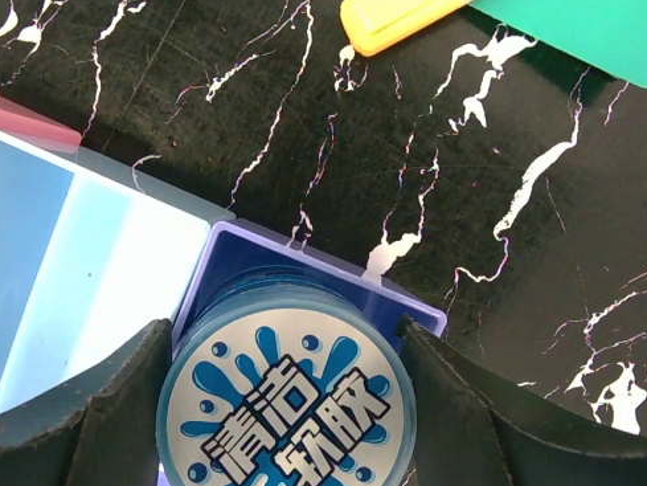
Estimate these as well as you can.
**Question:** If you stretched a string from the spot at pixel (33, 352) straight to the spot at pixel (357, 268), how long would it be? Tell me briefly.
**Answer:** I'd say 147 millimetres.

**Question:** farther from camera: the spot at pixel (523, 440) than the spot at pixel (33, 352)? Return a boolean.
**Answer:** False

**Question:** From where this photo was taken, how far away is the spot at pixel (512, 240)? Tell me briefly.
**Answer:** That's 224 millimetres.

**Question:** Along the viewing direction, how far away is the spot at pixel (121, 52)? Tell me briefly.
**Answer:** The camera is 213 millimetres from the spot at pixel (121, 52).

